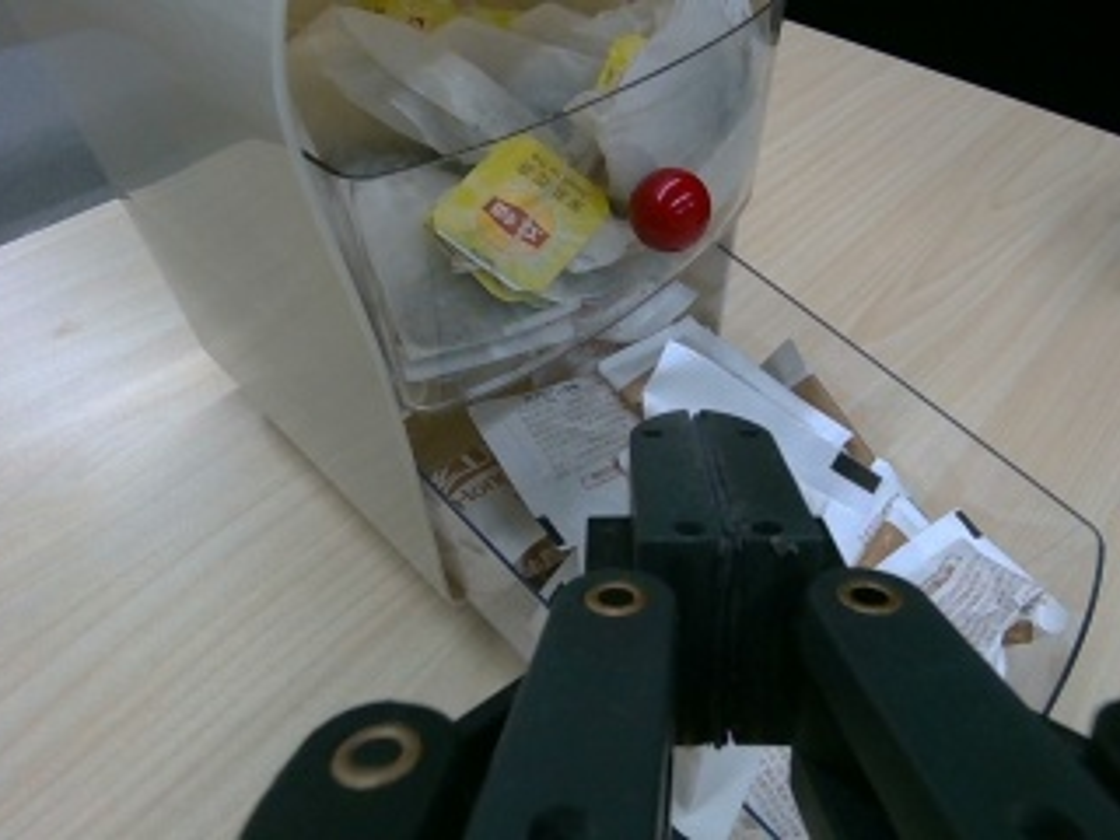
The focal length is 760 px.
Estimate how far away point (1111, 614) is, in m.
0.256
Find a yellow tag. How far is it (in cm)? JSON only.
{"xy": [523, 215], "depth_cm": 15.9}
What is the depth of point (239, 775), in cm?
21.6
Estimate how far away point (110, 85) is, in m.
0.172
